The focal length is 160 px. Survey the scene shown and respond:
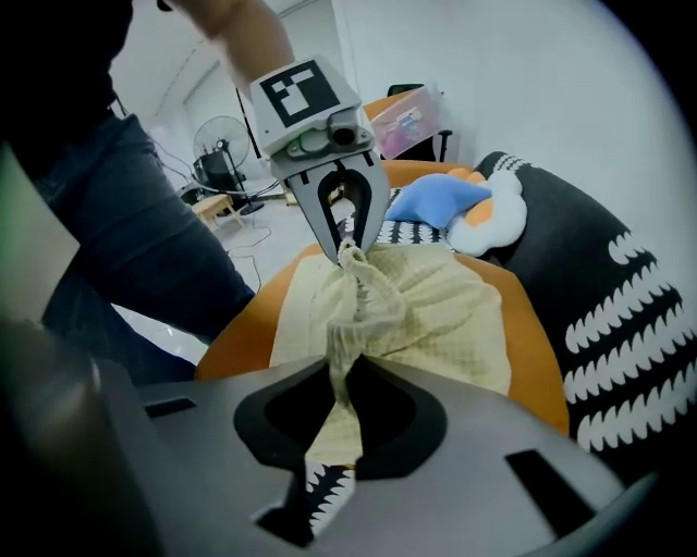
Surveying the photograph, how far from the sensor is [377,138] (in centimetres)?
97.6

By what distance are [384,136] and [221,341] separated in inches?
54.90

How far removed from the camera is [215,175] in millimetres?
1870

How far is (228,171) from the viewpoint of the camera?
77.40 inches

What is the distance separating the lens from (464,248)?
402mm

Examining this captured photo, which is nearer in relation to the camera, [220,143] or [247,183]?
[220,143]

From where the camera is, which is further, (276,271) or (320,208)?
(276,271)

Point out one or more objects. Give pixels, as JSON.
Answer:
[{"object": "shorts", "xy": [441, 304]}]

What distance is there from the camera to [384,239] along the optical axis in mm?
499

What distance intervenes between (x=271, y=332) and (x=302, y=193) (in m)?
0.188

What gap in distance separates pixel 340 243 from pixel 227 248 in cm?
181.9

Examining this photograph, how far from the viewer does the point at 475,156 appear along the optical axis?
867mm

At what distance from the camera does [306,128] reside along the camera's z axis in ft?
0.370

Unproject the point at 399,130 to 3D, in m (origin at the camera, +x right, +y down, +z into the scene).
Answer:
(0.350, -0.991, 0.871)

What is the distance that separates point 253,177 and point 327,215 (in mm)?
3154

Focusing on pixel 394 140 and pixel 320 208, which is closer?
pixel 320 208

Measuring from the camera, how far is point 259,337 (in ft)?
0.697

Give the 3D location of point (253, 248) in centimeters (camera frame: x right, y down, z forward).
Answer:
(-86.5, -25.1, 138.0)
